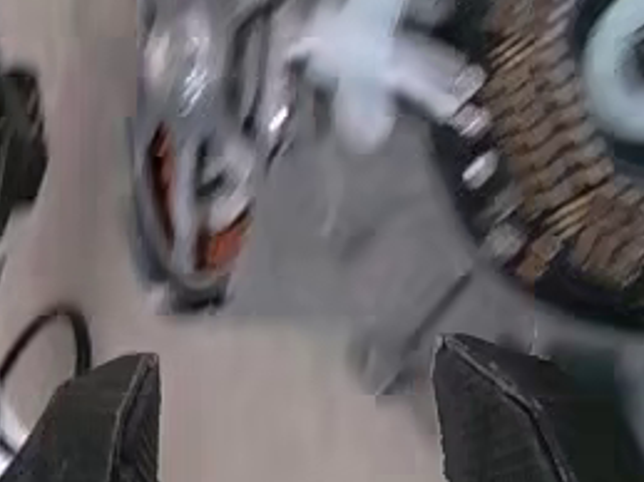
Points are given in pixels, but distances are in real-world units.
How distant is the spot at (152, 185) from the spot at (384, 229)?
Approximately 8.2 cm.
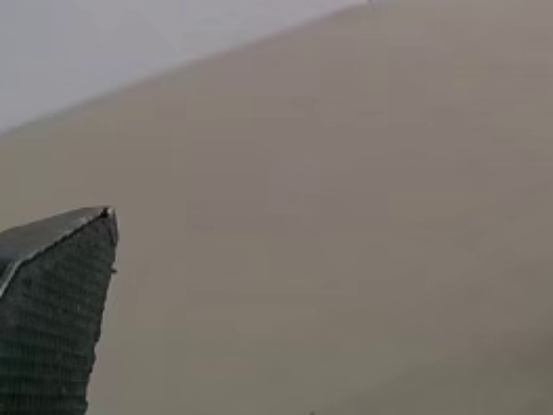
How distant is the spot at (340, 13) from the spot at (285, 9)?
Approximately 5.7 cm.
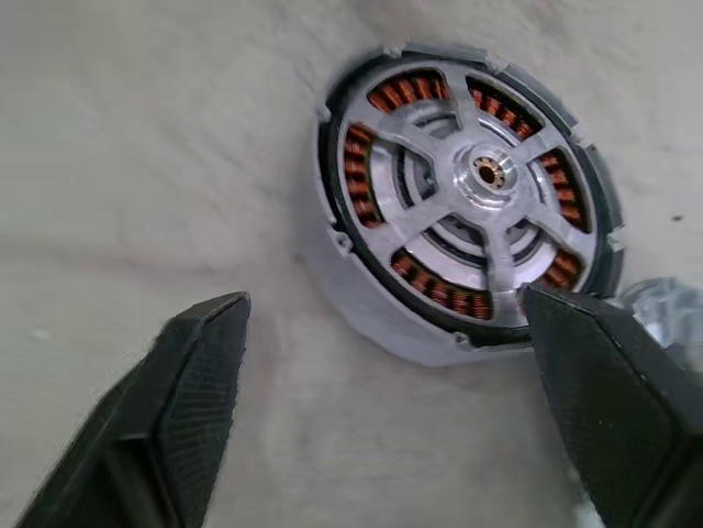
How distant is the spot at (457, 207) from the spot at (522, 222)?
Approximately 2.1 cm.
